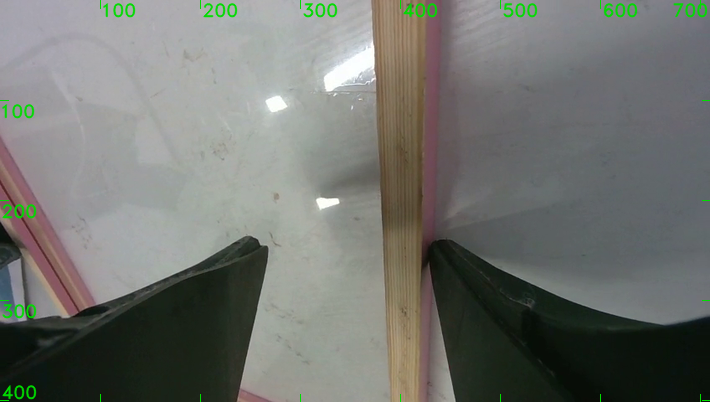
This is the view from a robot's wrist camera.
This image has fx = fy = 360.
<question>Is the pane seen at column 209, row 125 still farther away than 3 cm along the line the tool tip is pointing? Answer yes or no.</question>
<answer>yes</answer>
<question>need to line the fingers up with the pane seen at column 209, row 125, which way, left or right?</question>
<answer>left</answer>
